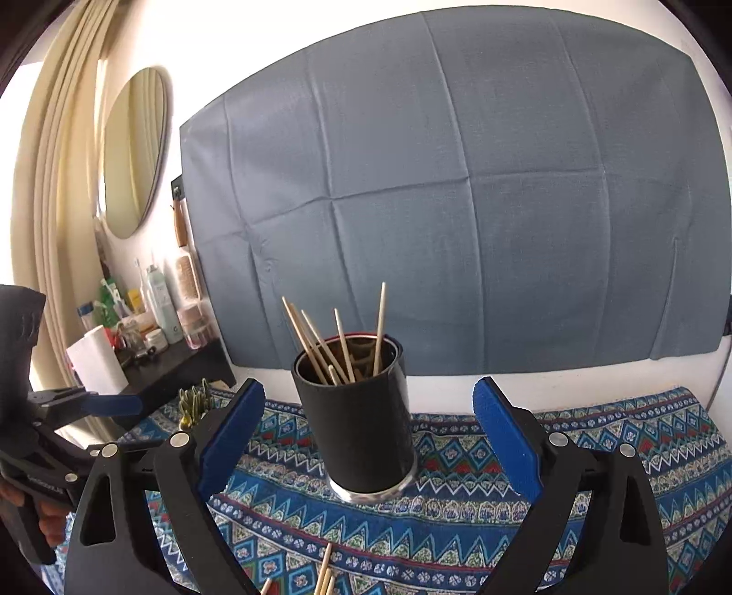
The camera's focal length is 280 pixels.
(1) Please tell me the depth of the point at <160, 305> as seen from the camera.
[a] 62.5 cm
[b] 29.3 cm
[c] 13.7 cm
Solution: a
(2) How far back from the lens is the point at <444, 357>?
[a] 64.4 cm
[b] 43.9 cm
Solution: b
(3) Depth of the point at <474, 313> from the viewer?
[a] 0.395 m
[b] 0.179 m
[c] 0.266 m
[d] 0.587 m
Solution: a
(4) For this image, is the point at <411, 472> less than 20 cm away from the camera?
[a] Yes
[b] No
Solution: b
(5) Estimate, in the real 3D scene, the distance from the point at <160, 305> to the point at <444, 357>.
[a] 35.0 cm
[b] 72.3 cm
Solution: b
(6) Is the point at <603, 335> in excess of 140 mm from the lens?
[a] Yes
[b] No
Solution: a
